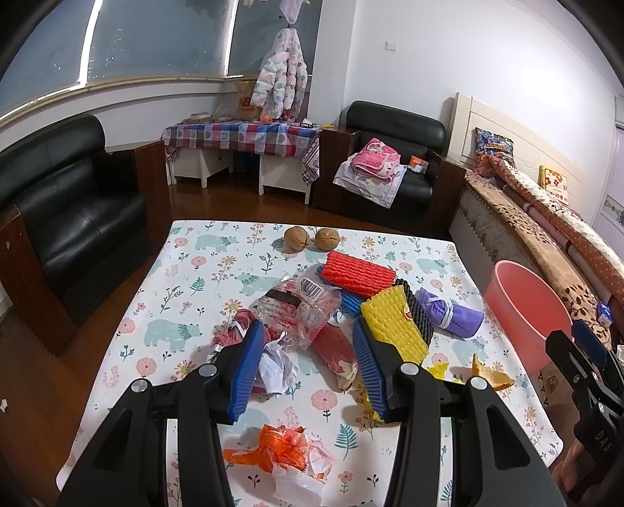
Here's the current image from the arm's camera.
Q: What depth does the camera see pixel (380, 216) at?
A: ~146 cm
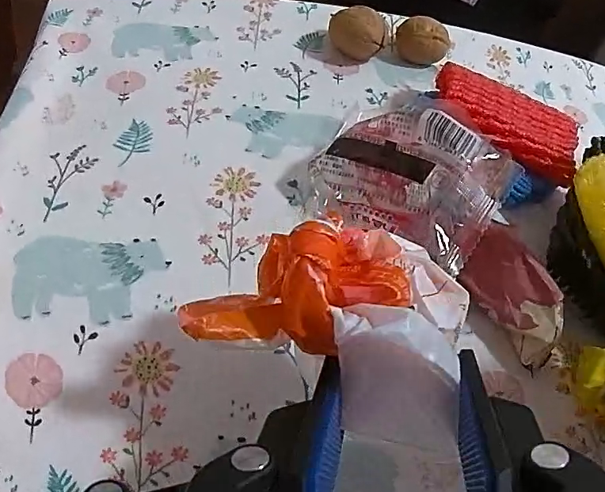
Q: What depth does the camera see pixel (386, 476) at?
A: ~15 cm
